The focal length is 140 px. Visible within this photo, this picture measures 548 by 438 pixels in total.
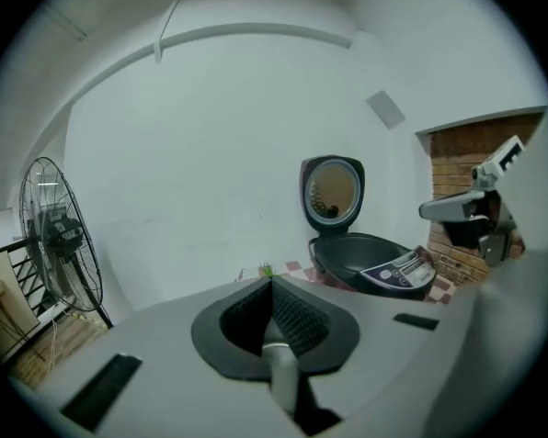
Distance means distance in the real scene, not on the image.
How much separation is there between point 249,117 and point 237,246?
0.60 m

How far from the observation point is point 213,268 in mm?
640

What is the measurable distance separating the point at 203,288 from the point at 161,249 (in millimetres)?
302

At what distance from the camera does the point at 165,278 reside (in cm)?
61.2

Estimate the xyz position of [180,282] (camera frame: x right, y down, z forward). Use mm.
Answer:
(-499, 347, 628)

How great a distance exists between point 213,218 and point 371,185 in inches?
33.46

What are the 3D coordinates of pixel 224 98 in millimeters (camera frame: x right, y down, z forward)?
(-227, -558, 493)

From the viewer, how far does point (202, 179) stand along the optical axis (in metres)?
0.56

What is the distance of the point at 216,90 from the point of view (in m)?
0.48

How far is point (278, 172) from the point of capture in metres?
0.60

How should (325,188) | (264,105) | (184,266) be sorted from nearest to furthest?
1. (325,188)
2. (264,105)
3. (184,266)

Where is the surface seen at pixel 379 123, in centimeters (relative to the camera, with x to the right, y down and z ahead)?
(65.1, -57.9, 62.2)

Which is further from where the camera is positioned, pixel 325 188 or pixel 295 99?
pixel 295 99

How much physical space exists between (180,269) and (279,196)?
626 millimetres

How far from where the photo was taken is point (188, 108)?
47.5 centimetres

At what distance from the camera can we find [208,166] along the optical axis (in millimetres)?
550

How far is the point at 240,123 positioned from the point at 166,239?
2.142 ft

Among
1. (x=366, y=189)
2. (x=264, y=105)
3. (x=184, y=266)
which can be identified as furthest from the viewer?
(x=366, y=189)

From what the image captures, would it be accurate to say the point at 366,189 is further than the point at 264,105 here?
Yes

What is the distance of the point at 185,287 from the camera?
63.8 cm

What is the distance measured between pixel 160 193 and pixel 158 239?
0.23 meters

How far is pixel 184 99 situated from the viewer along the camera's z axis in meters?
0.46

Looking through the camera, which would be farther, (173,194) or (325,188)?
(173,194)
